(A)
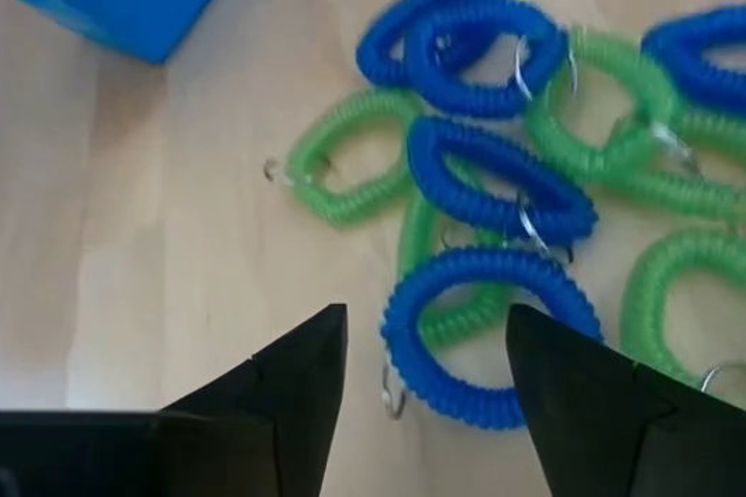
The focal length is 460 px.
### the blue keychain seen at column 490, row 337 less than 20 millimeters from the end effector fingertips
No.

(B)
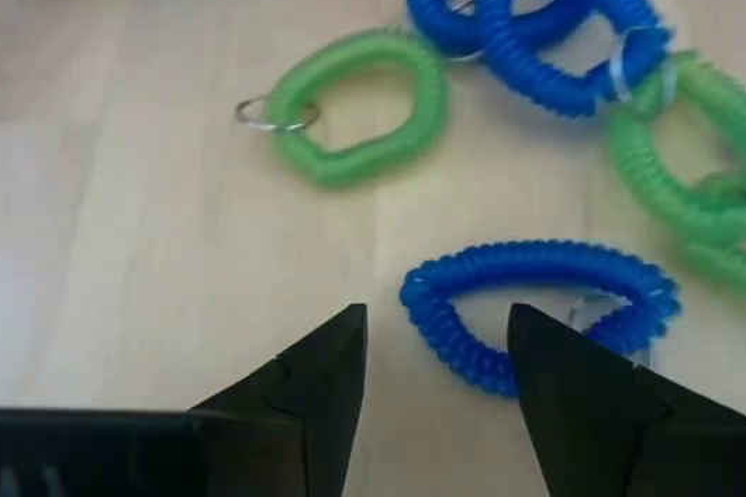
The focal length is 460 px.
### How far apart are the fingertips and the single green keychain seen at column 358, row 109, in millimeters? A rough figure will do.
72 millimeters.

